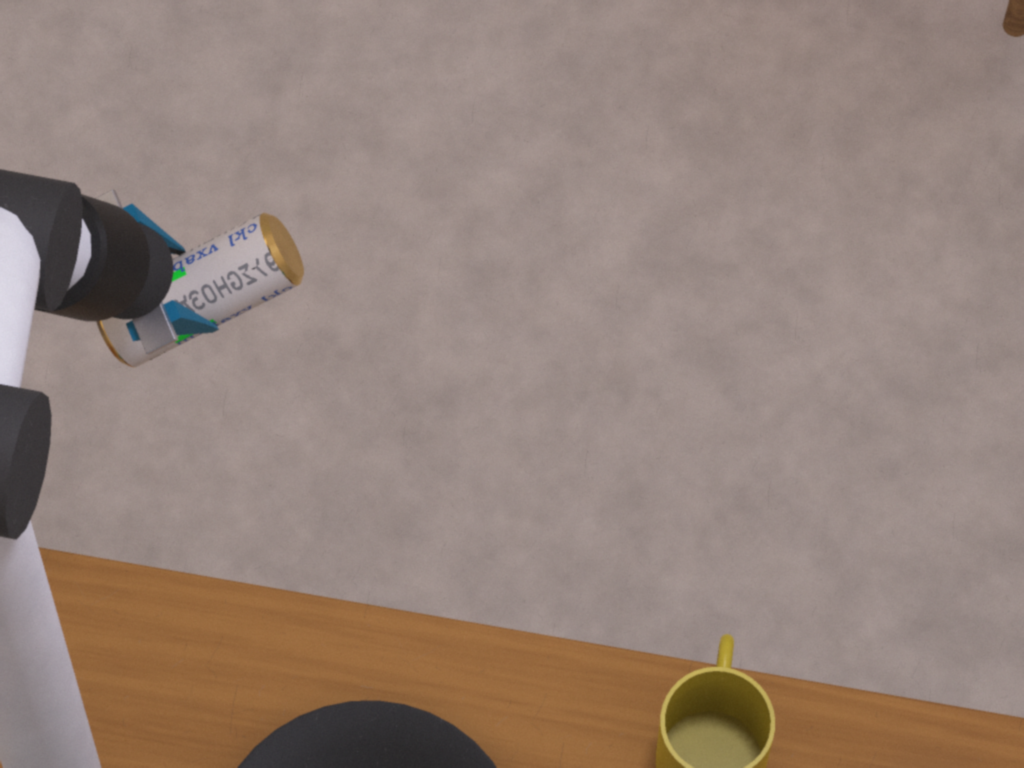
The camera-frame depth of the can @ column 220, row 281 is 7 ft.
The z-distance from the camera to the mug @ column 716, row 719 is 7 ft.
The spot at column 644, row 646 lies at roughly 10 ft from the camera.
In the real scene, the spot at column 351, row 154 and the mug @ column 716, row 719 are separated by 4 ft, point to point.
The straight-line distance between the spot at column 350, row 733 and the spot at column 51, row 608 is 2 ft.
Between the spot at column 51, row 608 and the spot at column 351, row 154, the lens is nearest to the spot at column 51, row 608.
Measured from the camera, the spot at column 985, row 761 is 7 ft away.
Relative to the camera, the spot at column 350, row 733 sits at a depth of 7 ft.
